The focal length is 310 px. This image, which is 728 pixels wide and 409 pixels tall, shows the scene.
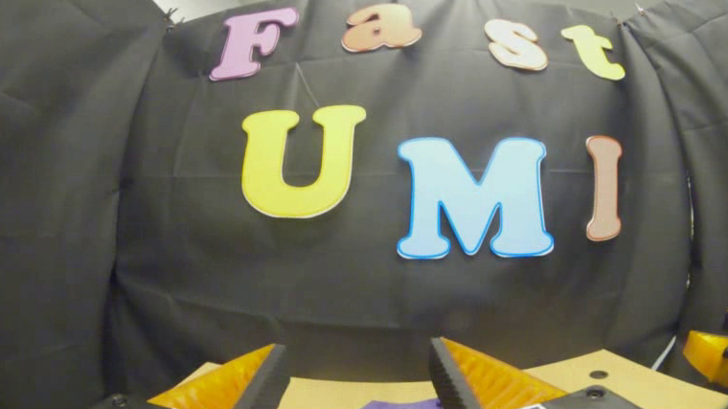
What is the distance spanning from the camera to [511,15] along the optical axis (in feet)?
2.66

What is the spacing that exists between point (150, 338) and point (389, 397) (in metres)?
0.80

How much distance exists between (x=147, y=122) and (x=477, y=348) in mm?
1367

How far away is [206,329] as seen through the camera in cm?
75.1

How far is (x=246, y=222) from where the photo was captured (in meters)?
0.80

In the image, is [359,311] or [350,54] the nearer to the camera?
[359,311]

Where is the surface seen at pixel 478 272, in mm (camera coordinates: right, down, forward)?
(284, 191, 706)

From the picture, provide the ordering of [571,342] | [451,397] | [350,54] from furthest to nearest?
[350,54] → [571,342] → [451,397]

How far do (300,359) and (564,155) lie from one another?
965 mm

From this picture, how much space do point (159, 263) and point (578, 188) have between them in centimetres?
126.3

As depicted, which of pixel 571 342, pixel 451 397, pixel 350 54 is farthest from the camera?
pixel 350 54

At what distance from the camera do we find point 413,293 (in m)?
0.72

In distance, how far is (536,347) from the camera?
2.174ft

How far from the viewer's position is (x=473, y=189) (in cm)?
73.7

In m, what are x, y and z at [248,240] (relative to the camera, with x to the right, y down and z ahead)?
(-0.314, 0.112, 0.788)

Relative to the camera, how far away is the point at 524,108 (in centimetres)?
75.2

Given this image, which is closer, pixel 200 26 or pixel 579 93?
pixel 579 93

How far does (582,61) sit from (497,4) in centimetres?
39.6

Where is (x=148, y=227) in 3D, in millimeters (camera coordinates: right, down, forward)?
(-701, 84, 821)

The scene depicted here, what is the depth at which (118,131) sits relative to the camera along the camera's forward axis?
0.87 metres

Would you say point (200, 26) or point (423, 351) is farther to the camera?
point (200, 26)

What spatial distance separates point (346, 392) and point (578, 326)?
669mm

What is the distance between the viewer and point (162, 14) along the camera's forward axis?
1025mm
